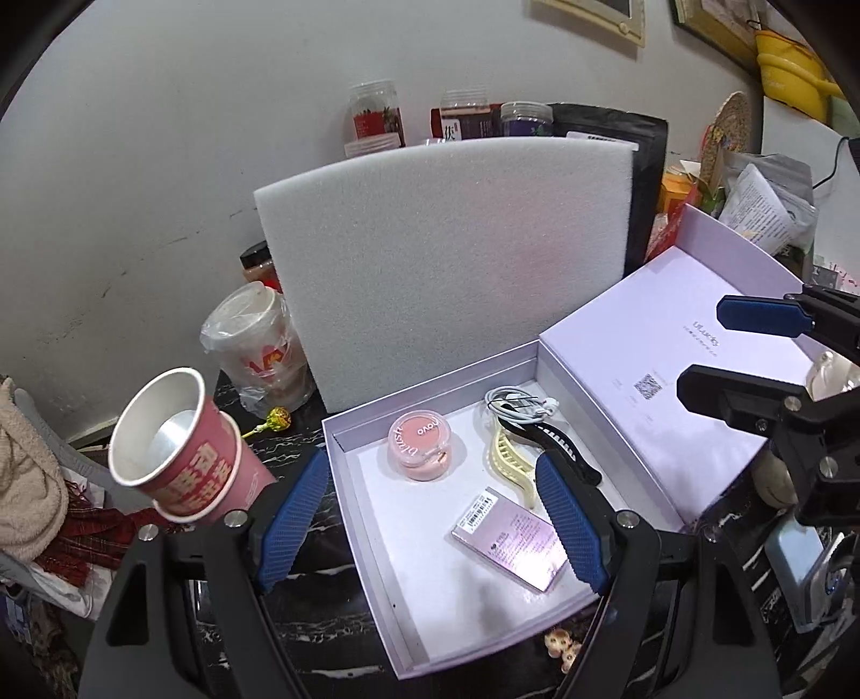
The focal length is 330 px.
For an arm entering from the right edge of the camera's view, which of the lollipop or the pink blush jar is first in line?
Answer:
The pink blush jar.
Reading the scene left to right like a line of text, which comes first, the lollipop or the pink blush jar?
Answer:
The lollipop.
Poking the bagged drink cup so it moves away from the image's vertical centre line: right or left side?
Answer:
Right.
